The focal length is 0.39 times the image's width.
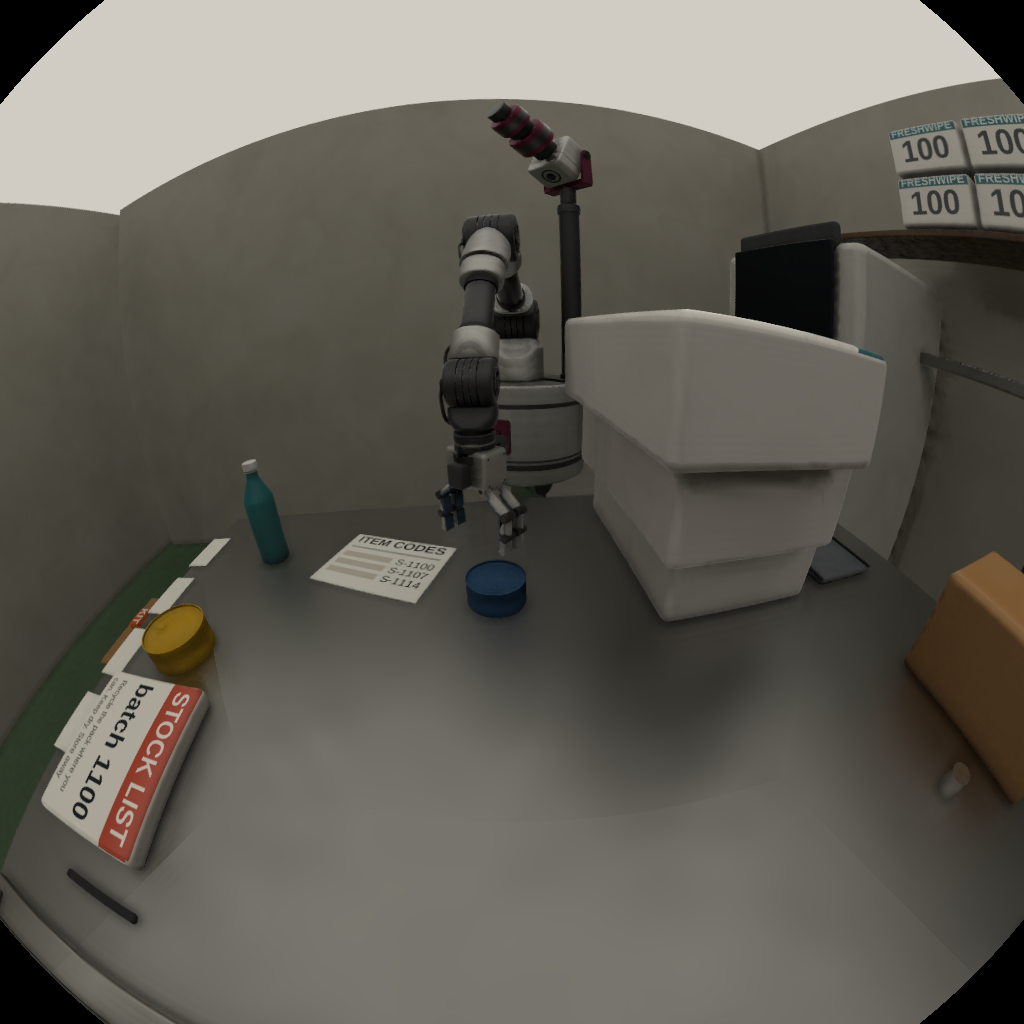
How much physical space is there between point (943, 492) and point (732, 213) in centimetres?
212.6

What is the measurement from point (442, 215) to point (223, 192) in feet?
5.087

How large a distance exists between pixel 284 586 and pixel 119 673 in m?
0.368

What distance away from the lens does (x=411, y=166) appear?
160.6 cm

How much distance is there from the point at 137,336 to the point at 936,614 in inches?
153.98

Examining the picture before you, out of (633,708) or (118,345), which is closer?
(633,708)

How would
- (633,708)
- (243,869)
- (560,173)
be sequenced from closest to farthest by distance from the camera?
(243,869)
(633,708)
(560,173)

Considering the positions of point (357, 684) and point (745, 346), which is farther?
point (357, 684)

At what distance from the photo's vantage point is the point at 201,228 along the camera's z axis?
152.4cm

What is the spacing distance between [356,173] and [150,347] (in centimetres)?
187.4

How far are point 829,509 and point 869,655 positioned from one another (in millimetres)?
270

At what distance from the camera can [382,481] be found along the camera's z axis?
8.045 ft

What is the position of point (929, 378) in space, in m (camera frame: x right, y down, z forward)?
(1.688, -0.540, 0.877)

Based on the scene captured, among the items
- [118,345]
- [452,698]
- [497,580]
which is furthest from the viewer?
[118,345]

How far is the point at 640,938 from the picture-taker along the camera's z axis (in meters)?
0.178

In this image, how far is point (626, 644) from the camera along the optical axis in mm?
525

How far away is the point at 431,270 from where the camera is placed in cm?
192.0

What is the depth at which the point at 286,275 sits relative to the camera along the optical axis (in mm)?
1804

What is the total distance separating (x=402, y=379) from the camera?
7.171 ft

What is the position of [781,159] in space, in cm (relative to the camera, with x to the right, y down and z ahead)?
(179.2, -234.4, 141.0)

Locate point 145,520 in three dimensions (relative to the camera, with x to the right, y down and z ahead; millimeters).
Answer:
(-2958, 69, 2209)

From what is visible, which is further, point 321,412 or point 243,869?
point 321,412

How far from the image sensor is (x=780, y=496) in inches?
15.78
